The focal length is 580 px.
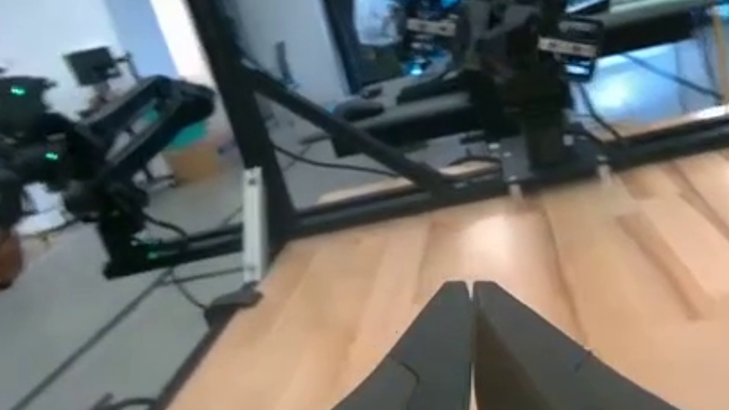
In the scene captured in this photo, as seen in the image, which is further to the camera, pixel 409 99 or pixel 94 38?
pixel 94 38

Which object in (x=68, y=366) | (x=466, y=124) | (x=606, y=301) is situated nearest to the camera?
(x=606, y=301)

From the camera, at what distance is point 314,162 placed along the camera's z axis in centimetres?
86.3

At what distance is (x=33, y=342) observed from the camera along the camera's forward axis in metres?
3.047

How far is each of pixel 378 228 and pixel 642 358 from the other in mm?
421

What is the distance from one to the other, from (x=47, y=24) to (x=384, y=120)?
4.284 metres

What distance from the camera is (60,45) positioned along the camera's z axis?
4.483 meters

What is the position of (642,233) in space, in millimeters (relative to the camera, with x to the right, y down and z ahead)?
(257, 27, 515)

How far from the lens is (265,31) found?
5002 millimetres

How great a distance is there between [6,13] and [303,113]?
182.65 inches

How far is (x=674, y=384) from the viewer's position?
33.1 cm

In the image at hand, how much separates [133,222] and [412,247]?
433mm

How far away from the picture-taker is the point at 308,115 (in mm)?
737

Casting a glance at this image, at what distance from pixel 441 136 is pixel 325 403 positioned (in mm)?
705

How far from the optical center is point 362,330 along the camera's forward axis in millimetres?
508

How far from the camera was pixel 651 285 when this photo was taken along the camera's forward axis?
0.434m

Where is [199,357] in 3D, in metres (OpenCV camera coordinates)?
(-0.150, 0.141, 0.555)

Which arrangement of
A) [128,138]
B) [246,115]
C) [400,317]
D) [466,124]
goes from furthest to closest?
[466,124] > [128,138] > [246,115] > [400,317]

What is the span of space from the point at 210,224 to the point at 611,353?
2.155 ft

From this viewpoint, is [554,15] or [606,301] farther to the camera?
[554,15]

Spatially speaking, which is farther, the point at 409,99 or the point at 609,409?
the point at 409,99

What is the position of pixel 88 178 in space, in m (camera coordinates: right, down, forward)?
(-0.356, -0.035, 0.792)

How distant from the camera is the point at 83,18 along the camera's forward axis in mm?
4465
